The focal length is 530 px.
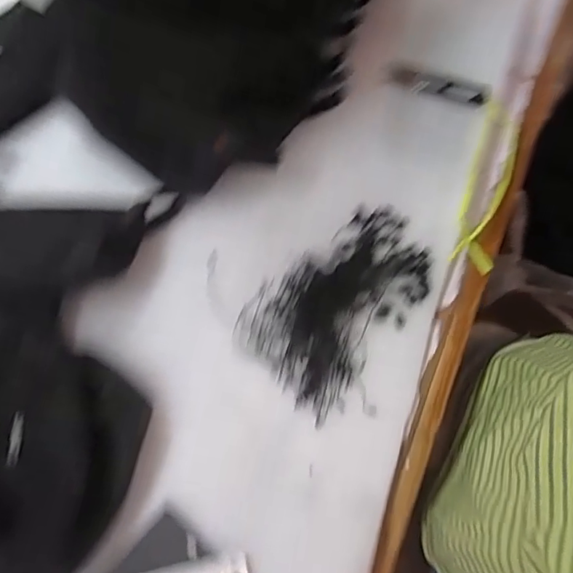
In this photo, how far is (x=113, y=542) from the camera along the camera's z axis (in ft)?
1.333

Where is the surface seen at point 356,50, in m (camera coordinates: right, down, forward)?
(0.074, -0.237, 0.546)

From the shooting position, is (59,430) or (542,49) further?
(542,49)

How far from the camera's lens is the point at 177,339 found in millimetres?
483

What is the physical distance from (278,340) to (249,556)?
0.171 meters

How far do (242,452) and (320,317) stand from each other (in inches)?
5.16

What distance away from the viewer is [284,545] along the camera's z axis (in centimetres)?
40.3

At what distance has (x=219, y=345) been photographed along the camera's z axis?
483 millimetres

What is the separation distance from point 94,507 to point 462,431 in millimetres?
320

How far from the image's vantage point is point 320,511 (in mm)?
416

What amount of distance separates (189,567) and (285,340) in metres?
0.191

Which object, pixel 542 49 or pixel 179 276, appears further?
pixel 542 49

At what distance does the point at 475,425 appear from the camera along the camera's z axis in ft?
1.528

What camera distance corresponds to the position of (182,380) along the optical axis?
0.470 meters

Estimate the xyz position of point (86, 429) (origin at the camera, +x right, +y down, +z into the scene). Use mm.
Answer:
(-157, 115, 437)

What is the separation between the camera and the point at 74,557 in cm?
39.5

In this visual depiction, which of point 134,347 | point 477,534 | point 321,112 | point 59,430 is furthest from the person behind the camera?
point 321,112

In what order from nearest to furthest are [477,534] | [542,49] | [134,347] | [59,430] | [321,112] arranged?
[477,534] < [59,430] < [134,347] < [321,112] < [542,49]

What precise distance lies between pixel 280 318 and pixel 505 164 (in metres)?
0.250

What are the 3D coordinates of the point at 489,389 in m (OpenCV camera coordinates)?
(0.193, 0.097, 0.478)

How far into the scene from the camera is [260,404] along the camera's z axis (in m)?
0.459

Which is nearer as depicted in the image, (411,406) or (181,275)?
(411,406)

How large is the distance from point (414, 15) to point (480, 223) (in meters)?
0.252
